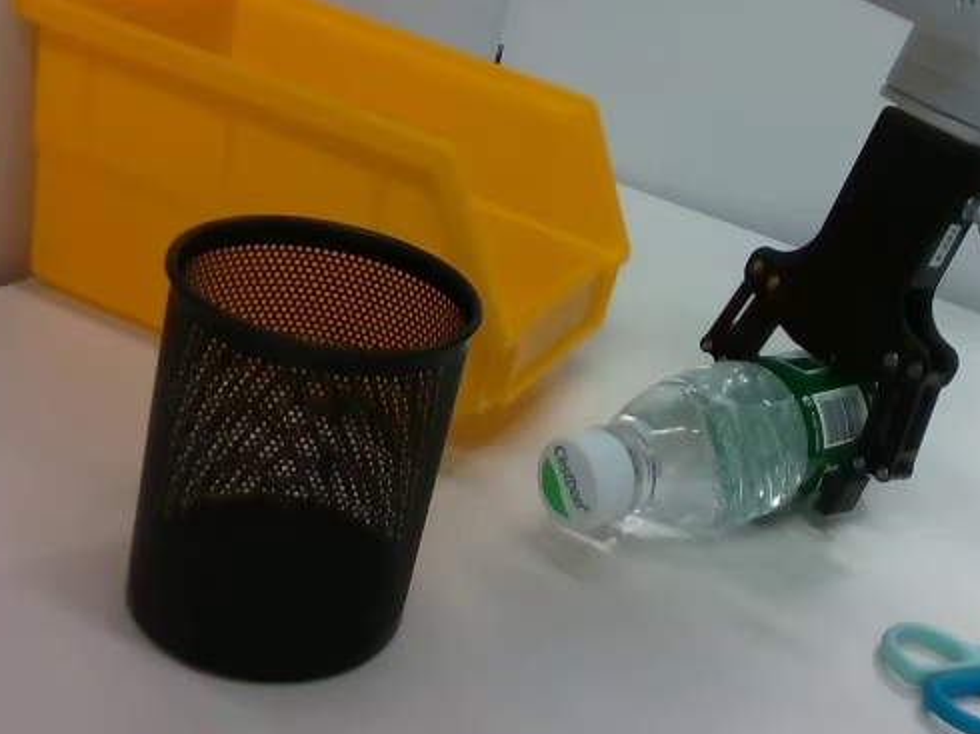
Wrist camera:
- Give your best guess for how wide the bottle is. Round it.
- 0.06 m
